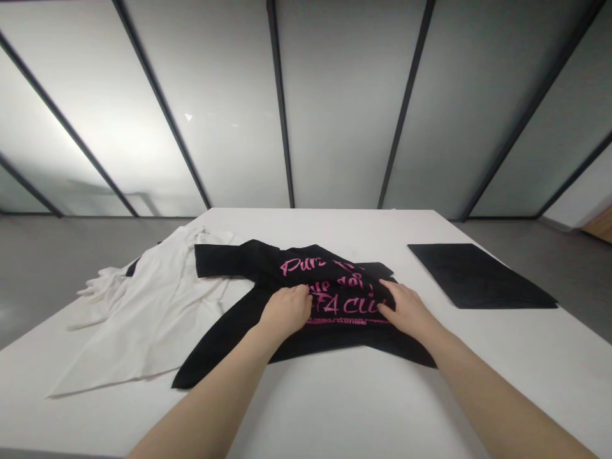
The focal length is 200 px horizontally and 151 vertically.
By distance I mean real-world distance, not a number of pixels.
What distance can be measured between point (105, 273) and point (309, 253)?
618mm

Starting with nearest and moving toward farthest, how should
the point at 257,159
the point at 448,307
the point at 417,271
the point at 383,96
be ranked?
the point at 448,307
the point at 417,271
the point at 383,96
the point at 257,159

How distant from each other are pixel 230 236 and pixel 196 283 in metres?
0.30

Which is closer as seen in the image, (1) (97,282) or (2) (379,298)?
(2) (379,298)

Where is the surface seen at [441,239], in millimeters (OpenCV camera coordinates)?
(532, 50, 748)

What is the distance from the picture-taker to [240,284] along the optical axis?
562mm

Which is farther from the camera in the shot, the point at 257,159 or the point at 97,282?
the point at 257,159

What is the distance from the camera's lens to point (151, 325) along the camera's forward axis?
17.77 inches

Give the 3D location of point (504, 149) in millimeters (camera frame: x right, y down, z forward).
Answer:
(1884, -1007, 1790)

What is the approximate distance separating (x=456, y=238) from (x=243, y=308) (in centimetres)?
81.1

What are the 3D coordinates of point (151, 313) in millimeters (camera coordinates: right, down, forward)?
(-362, 263, 483)

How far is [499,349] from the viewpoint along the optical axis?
1.233 ft

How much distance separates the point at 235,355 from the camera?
1.054 ft

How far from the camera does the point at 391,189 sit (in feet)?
7.14

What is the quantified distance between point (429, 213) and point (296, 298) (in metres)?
0.89

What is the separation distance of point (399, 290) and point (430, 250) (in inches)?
13.88

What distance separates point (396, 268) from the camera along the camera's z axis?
0.59 meters

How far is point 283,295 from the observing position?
17.06 inches

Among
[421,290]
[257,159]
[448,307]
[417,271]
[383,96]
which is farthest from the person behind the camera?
[257,159]

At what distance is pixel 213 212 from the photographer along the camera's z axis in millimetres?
1052

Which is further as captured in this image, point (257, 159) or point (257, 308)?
point (257, 159)

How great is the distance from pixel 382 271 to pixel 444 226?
0.51m

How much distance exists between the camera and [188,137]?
75.83 inches
